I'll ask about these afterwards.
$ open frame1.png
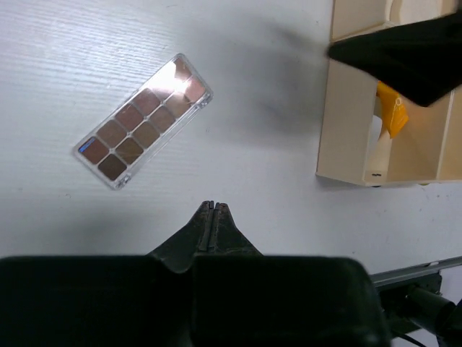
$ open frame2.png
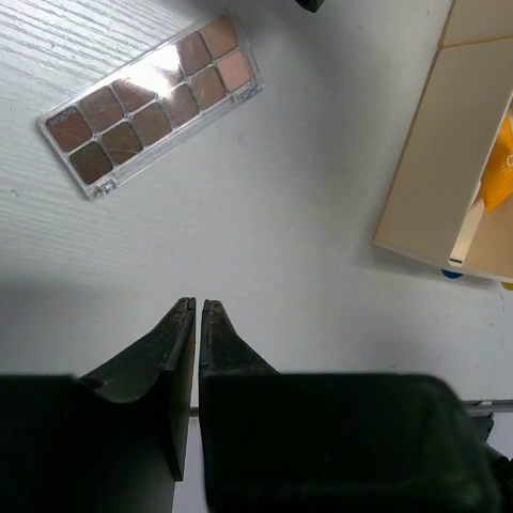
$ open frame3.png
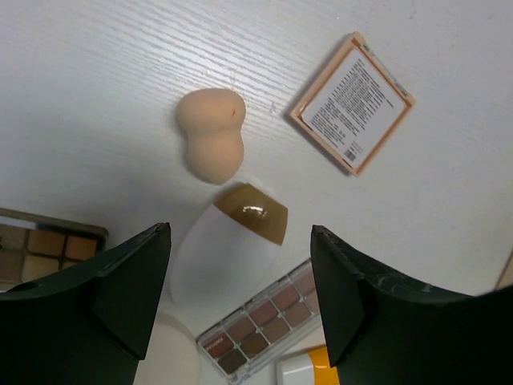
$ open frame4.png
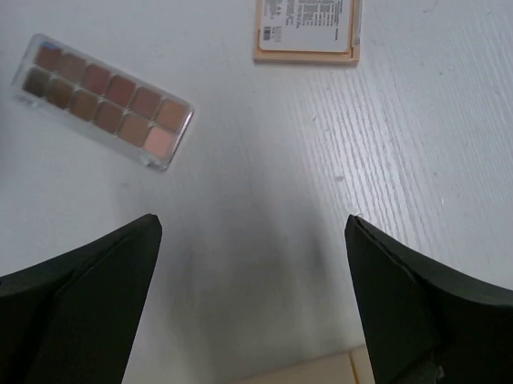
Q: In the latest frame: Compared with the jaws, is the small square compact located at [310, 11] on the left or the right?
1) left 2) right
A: 2
